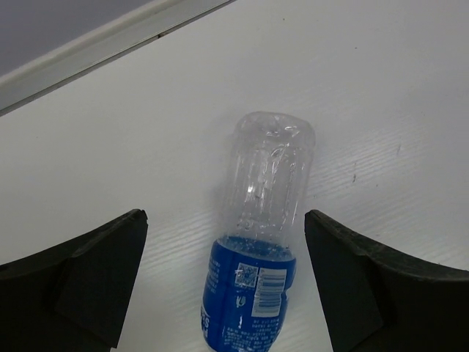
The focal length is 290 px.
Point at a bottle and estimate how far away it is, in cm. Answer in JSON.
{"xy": [253, 262], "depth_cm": 18.3}
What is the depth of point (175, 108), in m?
0.254
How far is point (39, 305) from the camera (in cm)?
6.8
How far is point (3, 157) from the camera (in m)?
0.273
